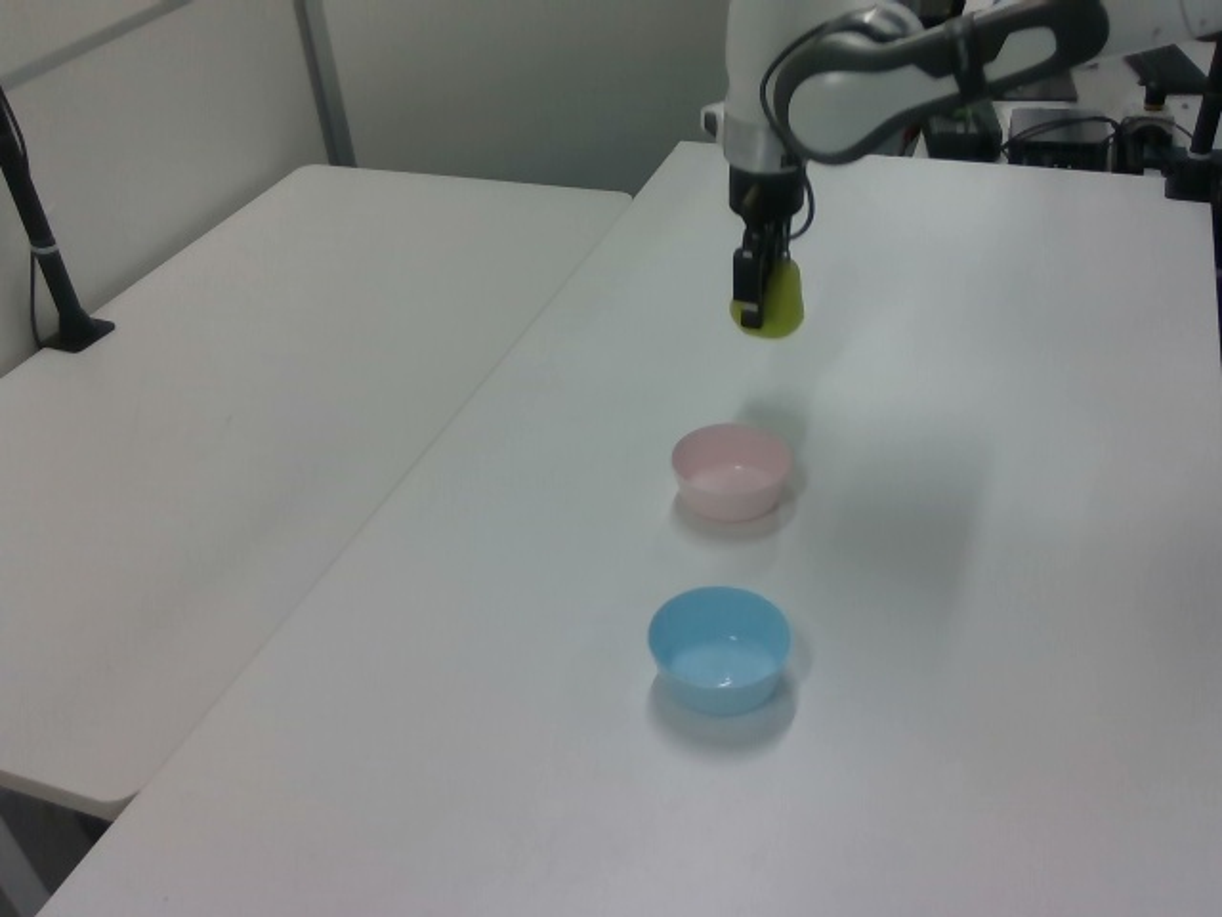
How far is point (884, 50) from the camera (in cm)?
91.1
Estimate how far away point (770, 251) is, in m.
1.157
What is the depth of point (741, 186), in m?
1.115
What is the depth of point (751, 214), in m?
1.126
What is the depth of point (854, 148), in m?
0.949
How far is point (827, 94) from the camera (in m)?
0.925
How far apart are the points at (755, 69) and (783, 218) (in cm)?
15.3
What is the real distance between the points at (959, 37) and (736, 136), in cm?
25.0
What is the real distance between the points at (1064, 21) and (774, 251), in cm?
36.7
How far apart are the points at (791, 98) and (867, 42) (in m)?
0.073
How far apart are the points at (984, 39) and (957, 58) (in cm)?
2.3
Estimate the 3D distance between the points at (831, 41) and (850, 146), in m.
0.085
